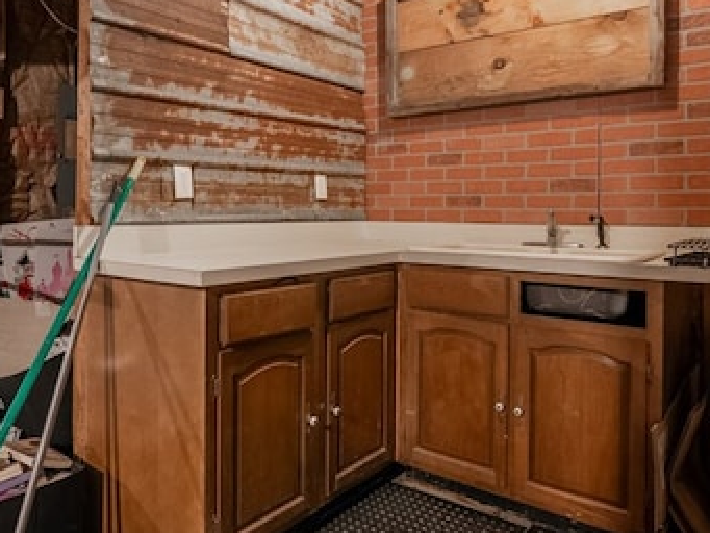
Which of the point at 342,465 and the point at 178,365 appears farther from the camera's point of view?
the point at 342,465

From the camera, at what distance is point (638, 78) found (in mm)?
2283

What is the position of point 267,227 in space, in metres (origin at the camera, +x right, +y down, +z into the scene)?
(-0.37, -0.17, 2.59)

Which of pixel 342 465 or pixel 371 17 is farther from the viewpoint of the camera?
pixel 371 17

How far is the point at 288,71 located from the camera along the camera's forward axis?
260 cm

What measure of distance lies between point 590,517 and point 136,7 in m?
2.21

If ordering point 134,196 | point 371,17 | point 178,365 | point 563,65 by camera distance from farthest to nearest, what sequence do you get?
point 371,17, point 563,65, point 134,196, point 178,365

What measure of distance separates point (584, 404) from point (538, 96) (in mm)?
1261

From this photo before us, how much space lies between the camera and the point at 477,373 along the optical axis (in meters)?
2.19

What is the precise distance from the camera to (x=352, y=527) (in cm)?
215

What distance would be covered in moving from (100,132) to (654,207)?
201 cm

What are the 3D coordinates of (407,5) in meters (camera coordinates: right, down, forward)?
(0.25, -1.27, 2.84)

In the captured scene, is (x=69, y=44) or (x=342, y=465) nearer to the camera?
(x=342, y=465)

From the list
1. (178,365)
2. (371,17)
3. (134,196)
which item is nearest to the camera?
(178,365)

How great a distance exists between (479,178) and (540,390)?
1045 millimetres

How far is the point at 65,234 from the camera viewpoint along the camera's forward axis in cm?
248

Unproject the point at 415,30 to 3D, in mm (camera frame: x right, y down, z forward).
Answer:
(290, -1137, 2822)

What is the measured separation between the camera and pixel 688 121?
88.1 inches

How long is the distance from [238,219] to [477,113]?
3.84ft

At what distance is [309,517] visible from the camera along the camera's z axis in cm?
210

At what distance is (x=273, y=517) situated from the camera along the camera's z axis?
193cm

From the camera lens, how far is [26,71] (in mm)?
3241

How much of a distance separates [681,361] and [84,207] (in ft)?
6.47
